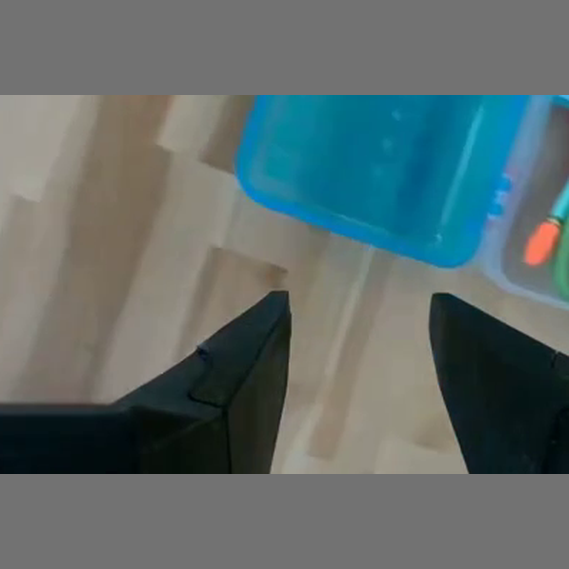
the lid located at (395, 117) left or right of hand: Right.
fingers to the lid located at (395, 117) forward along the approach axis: 183 mm.
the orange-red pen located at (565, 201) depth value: 285 mm.
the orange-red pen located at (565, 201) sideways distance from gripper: 137 mm to the right.
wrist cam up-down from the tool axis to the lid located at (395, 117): 28 mm up.
